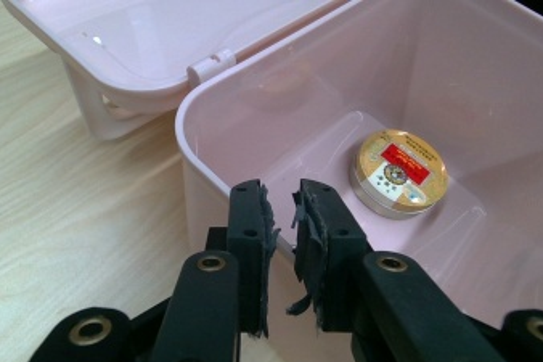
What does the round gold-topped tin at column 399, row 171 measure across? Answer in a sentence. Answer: A gripper closing on the round gold-topped tin at column 399, row 171 needs an opening of about 6.7 centimetres.
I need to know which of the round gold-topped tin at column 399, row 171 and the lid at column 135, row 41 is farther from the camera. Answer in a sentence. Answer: Seen from the camera, of the round gold-topped tin at column 399, row 171 and the lid at column 135, row 41 the further one is the round gold-topped tin.
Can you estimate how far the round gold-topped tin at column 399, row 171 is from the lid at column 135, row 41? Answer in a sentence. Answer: In the real scene, the lid at column 135, row 41 and the round gold-topped tin at column 399, row 171 are separated by 19.8 centimetres, point to point.
